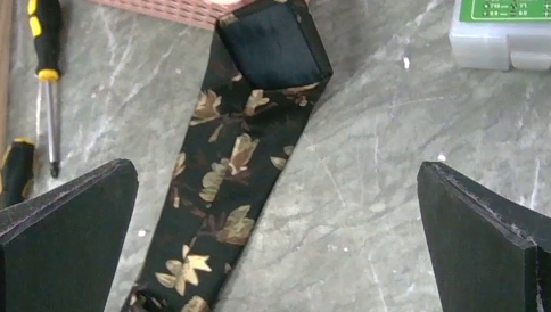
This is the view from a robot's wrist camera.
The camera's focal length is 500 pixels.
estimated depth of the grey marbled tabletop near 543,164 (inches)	10.4
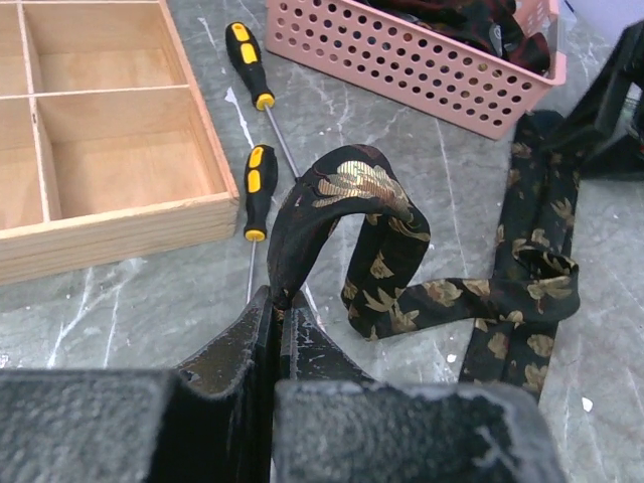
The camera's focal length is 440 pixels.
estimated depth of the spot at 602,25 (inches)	28.5
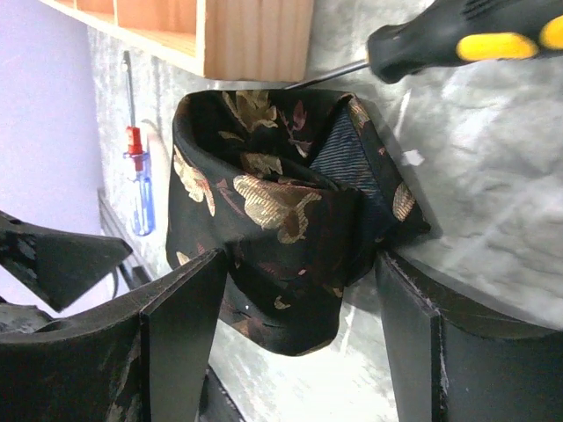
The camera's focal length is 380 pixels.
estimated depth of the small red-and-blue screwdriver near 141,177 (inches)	13.9
